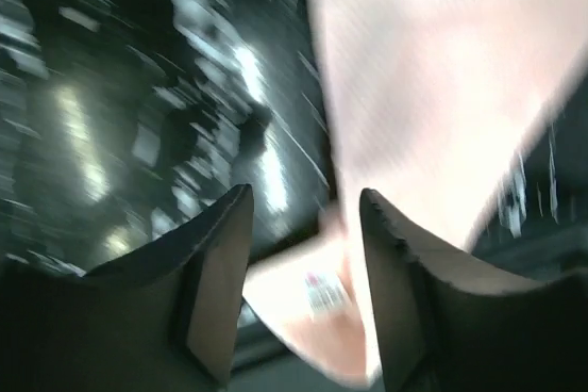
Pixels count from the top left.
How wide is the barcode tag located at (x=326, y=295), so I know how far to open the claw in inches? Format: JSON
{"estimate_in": 1.0}
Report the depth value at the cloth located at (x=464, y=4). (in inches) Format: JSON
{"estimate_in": 10.2}
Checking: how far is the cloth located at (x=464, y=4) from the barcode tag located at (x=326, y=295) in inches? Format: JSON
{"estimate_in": 8.2}
